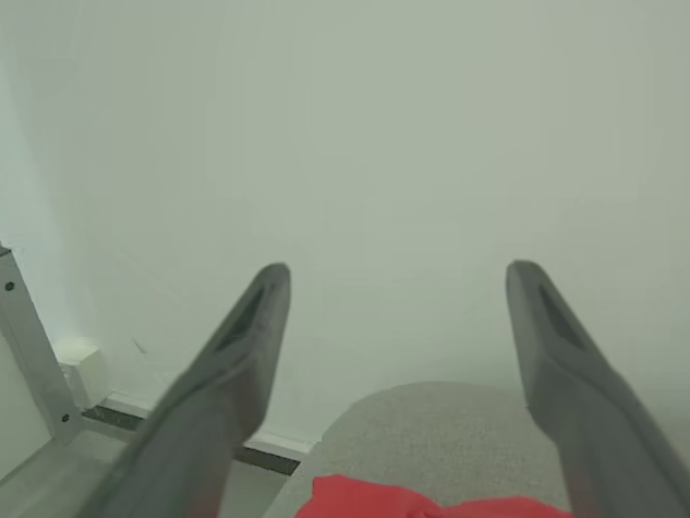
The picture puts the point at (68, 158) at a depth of 710 mm.
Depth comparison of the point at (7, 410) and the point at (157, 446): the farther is the point at (7, 410).
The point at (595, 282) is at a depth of 468 mm.
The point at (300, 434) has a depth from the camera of 722 mm.
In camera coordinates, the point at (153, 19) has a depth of 574 mm.
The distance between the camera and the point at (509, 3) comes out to 419 mm.
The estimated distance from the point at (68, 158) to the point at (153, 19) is 240 mm.
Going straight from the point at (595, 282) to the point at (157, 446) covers 473 mm.
